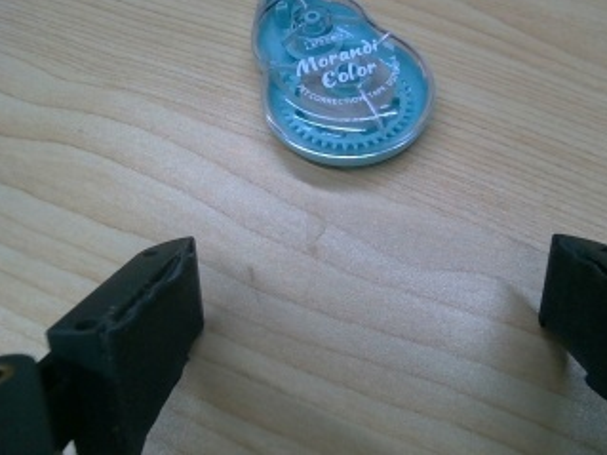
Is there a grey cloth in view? No.
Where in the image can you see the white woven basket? Not in the image.
